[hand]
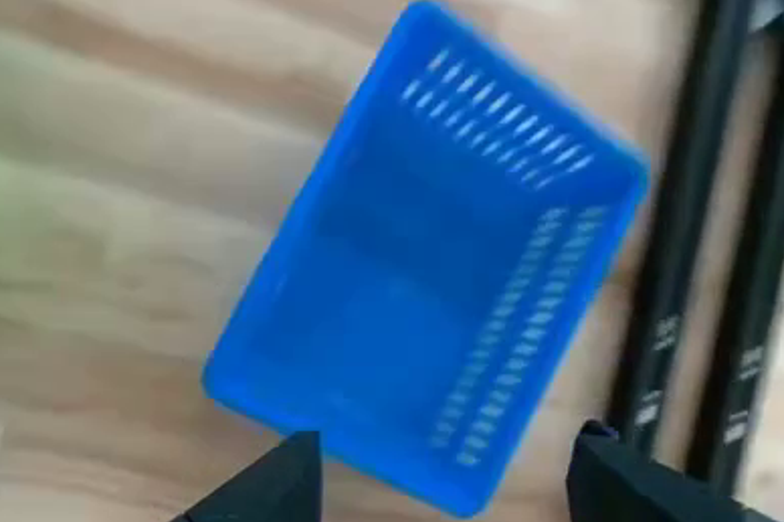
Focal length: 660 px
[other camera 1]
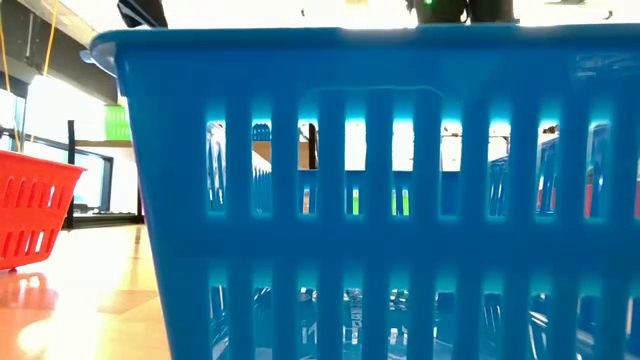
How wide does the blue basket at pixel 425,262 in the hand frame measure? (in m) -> 0.116 m
